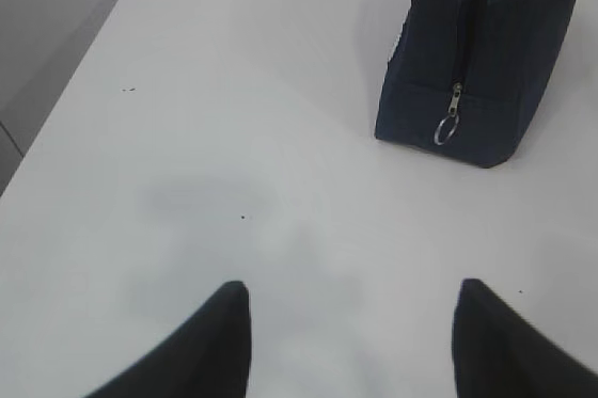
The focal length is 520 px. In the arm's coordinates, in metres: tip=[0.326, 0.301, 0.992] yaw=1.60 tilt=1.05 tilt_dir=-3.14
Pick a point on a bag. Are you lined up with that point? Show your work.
Bag: at (492, 1)
Spot straight below the gripper: below the image
Gap right in the image ≈ 0.087 m
Gap up in the image ≈ 0.227 m
Image right, in the arm's axes = (cos(yaw), sin(yaw)) = (cos(1.60), sin(1.60)) = (-0.029, 1.000)
Image up, in the arm's axes = (-sin(yaw), cos(yaw)) = (-1.000, -0.029)
Move = gap right · image right + gap up · image up = 0.087 · (-0.029, 1.000) + 0.227 · (-1.000, -0.029) = (-0.230, 0.080) m
Target = tip + move = (0.326, 0.301) + (-0.230, 0.080) = (0.096, 0.381) m
Distance to move = √((-0.230)² + 0.080²) = 0.244 m
Lined up (within 0.02 m)? 0.244 ≥ 0.02, so no
